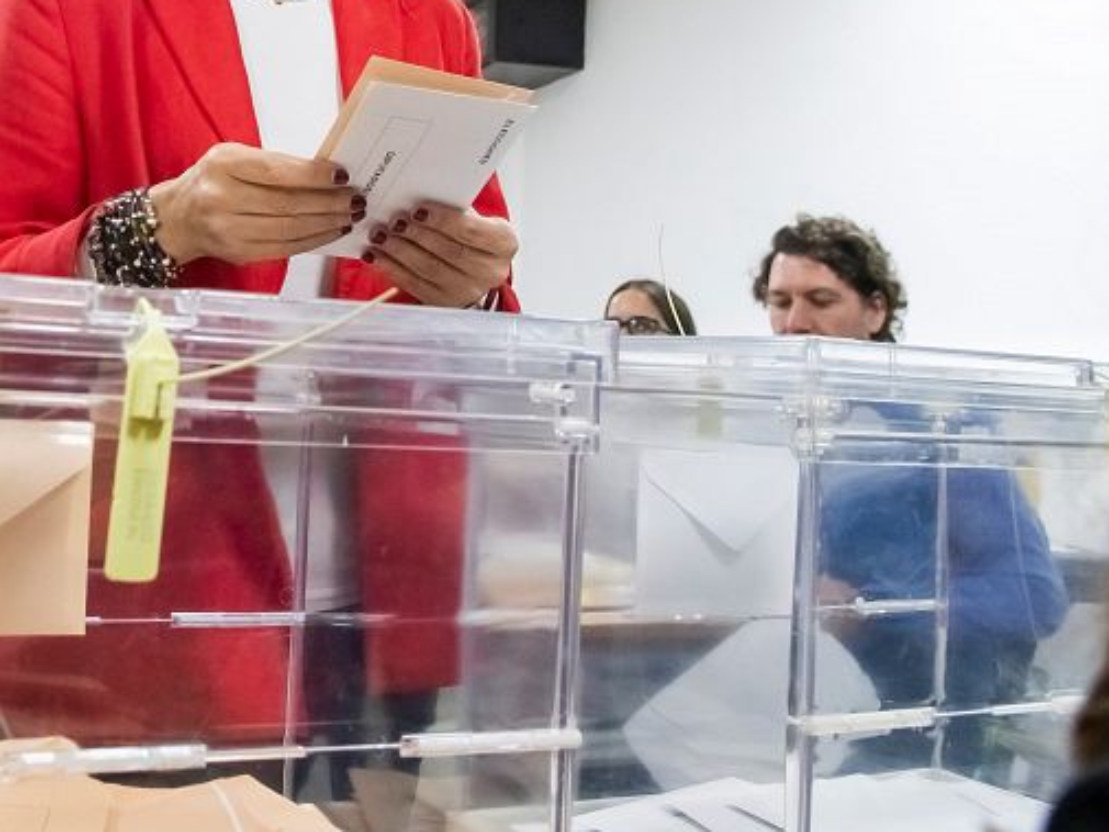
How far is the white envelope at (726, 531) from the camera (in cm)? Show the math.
Edges: (721, 443), (721, 618)
True size ≈ 10.9 cm
Size in the image = 618 - 443 = 175 px
Focal length ≈ 1440 px
Distance = focal length · true size / size in the image = 1440 · 10.9 / 175 = 89.7 cm
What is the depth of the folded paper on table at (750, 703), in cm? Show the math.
Edges: (638, 708), (878, 706)
True size ≈ 14.6 cm
Size in the image = √((878 - 638)² + (708 - 706)²) = 240 px
Distance = focal length · true size / size in the image = 1440 · 14.6 / 240 = 87.6 cm
